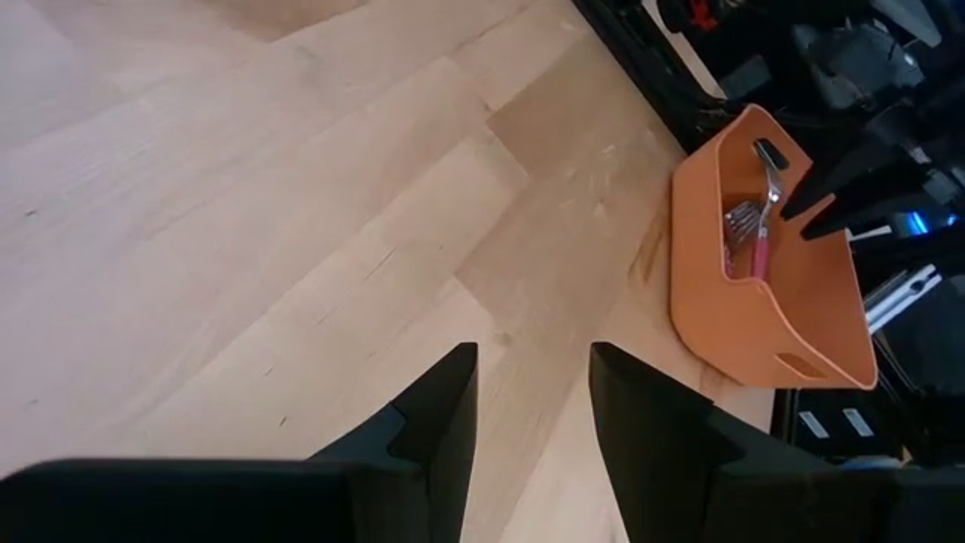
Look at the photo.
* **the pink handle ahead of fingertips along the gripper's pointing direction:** 12.9 in
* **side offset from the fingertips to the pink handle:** 9.4 in right
